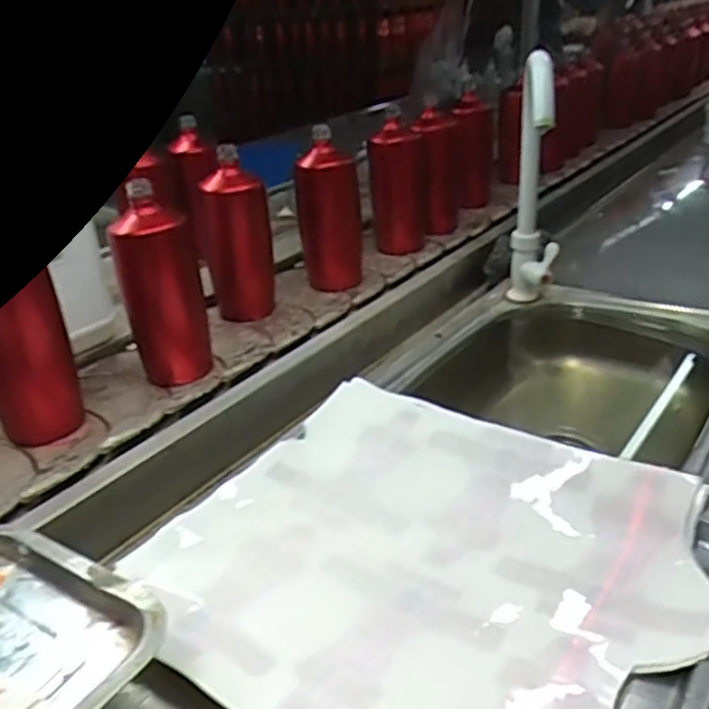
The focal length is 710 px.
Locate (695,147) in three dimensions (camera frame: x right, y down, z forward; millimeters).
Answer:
(871, -527, 1802)

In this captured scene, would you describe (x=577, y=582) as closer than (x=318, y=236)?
Yes

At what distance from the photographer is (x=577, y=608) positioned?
1.496 feet

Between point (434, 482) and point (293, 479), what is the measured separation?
12.2 centimetres

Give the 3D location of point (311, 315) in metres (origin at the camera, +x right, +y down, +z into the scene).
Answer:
(-0.055, -0.051, 0.913)

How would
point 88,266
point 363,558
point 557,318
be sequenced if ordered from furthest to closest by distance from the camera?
point 557,318 → point 88,266 → point 363,558

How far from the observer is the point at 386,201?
110.0 cm

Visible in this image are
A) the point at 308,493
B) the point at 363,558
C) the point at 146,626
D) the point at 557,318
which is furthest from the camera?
the point at 557,318

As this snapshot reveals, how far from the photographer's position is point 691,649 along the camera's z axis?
0.406m

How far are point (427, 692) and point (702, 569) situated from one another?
0.204 metres

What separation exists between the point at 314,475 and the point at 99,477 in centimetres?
19.2

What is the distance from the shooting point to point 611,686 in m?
0.404

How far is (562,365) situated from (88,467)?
0.557m

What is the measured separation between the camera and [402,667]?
428 millimetres

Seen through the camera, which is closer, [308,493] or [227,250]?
[308,493]

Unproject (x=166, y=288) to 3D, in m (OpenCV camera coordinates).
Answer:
(-0.198, -0.069, 0.747)

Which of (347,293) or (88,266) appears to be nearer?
(88,266)

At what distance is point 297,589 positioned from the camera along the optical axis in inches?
19.51

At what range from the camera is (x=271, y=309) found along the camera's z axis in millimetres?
937

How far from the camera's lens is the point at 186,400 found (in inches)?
28.15

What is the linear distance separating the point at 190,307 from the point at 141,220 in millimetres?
103

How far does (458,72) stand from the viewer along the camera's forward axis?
270.9 centimetres

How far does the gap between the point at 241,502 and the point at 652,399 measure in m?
0.501
